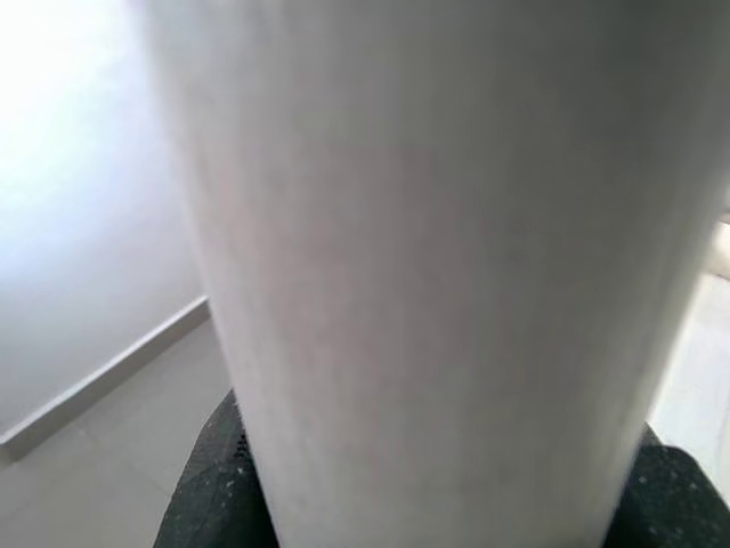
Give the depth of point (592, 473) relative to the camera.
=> 2.4 in
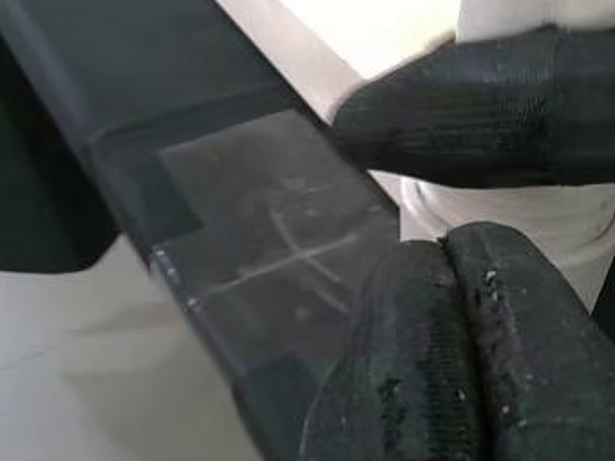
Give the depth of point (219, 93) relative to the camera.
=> 10.7 in
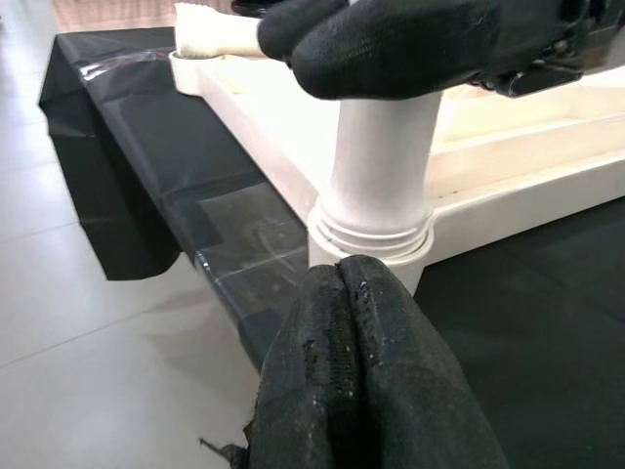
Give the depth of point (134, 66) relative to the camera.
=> 18.1 in
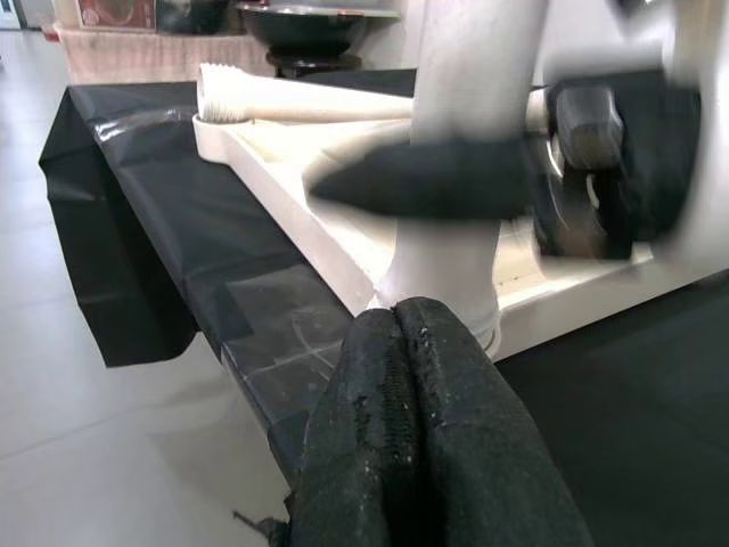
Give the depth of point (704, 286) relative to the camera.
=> 10.5 in
